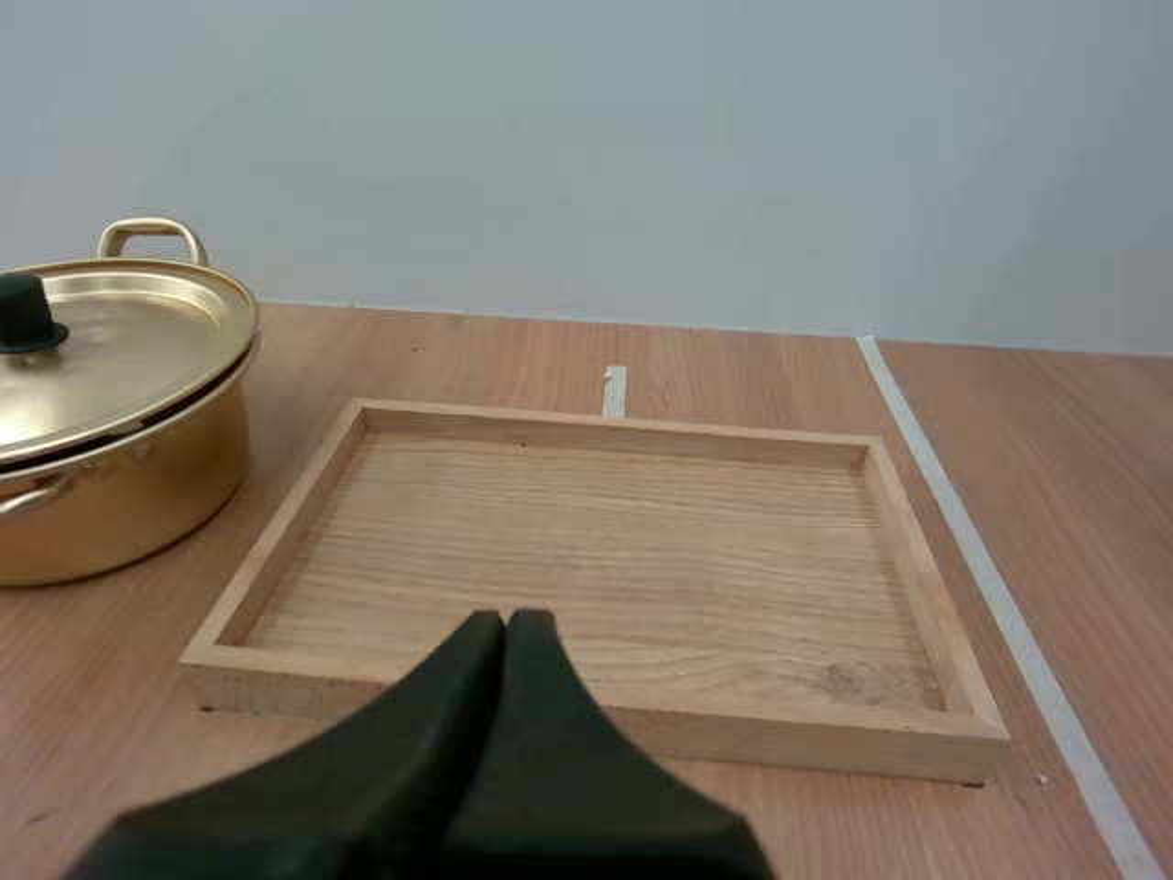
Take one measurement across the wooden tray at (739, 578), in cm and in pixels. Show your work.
Physical span ~ 26.0 cm
Edge pixels: (250, 552), (955, 612)
Span in the image = sqrt((955 - 250)**2 + (612 - 552)**2) = 708 px
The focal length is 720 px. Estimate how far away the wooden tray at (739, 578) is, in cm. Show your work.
Distance from the camera = focal length * physical span / span in the image = 720 * 26.0 / 708 = 26.4 cm
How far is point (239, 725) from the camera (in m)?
0.235
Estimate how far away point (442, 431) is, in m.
0.352
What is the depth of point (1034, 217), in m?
0.423
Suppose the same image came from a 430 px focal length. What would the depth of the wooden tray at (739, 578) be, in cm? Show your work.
Distance from the camera = focal length * physical span / span in the image = 430 * 26.0 / 708 = 15.8 cm
